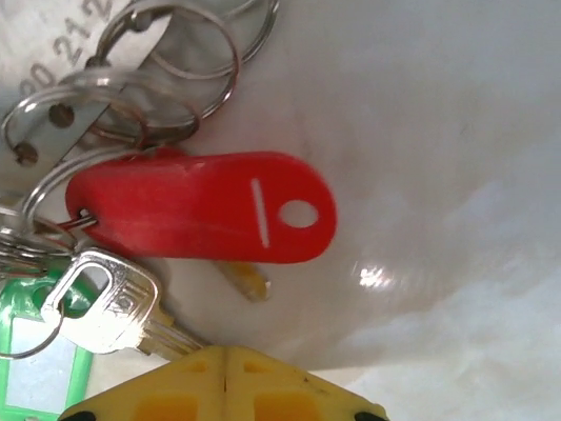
Which direction, left or right from the camera's perspective, does the silver key at [103, 301] travel if someone pushes it directly toward the red tag at [204, 206]? Answer: Right
To make the silver key at [103, 301]'s bounding box enclose the red tag at [204, 206] as well, do you extend it on the right or left side? Answer: Right
Does the green tag at [36, 364] lie within pixel columns width / 2 to width? Answer: No
Would a rightward sideways sweep of the gripper, in the camera's view, be the direction that could clip the green tag at [36, 364]? Answer: No
